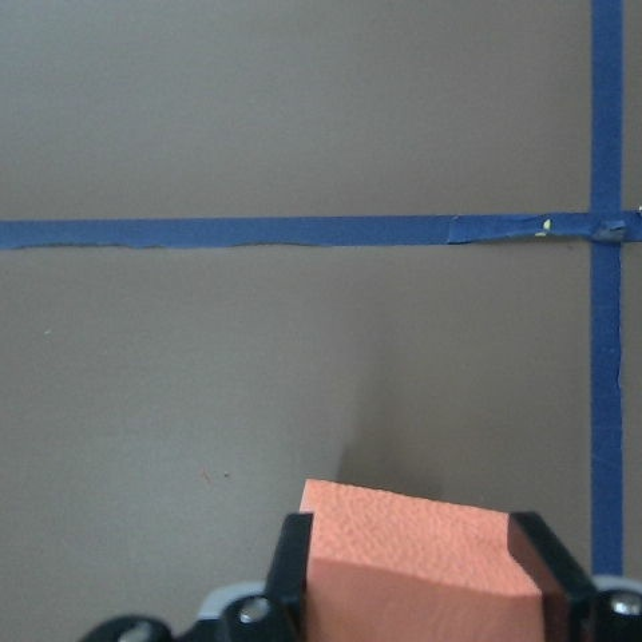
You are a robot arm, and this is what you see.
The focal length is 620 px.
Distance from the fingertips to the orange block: 2 centimeters.
